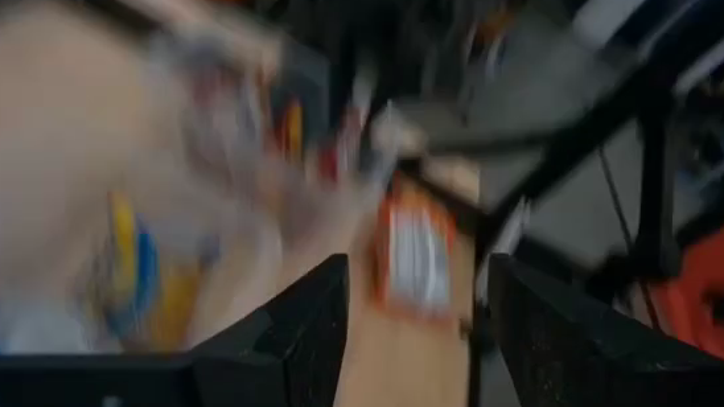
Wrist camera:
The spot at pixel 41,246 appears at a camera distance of 15.5 inches.
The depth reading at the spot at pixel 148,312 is 13.6 inches.
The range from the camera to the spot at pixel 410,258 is 21.3 inches.
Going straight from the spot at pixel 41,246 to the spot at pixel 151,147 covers 6.5 inches.
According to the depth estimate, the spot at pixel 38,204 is 16.4 inches from the camera.
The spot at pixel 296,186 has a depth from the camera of 16.3 inches.
